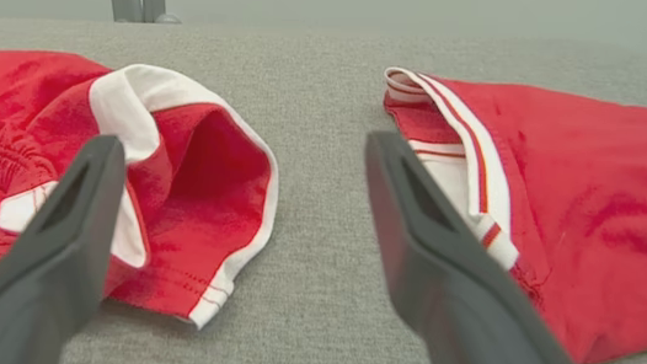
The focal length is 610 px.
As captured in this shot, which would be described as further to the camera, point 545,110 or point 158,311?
point 545,110

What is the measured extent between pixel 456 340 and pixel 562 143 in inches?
10.02

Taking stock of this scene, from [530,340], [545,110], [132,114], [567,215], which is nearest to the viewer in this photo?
[530,340]

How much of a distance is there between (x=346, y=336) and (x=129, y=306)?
8.5 centimetres

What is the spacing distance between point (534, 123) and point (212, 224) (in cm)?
17.2

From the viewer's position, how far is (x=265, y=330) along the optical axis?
24.2 centimetres

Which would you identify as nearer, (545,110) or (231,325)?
(231,325)

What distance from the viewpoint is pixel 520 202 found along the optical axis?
0.274m

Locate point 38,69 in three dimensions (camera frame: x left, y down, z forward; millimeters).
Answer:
(140, -54, 281)

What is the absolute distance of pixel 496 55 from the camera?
468mm

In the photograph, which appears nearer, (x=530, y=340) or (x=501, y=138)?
(x=530, y=340)

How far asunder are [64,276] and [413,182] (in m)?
0.054

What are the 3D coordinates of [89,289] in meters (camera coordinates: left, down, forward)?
(0.034, 0.016, 0.086)

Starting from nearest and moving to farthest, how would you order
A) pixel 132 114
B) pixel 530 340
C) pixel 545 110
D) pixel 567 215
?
pixel 530 340 < pixel 132 114 < pixel 567 215 < pixel 545 110

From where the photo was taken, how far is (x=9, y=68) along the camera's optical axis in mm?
281

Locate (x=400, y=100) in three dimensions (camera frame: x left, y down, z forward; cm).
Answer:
(-4.4, -4.8, 36.3)

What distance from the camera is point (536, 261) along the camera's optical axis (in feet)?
0.821

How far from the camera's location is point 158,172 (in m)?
0.234

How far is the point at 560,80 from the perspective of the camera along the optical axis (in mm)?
442

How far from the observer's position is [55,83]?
0.919 ft

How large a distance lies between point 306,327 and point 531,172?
12.5cm

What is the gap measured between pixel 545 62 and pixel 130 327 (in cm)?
36.4

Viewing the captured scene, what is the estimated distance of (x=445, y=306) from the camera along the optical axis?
8.2 centimetres
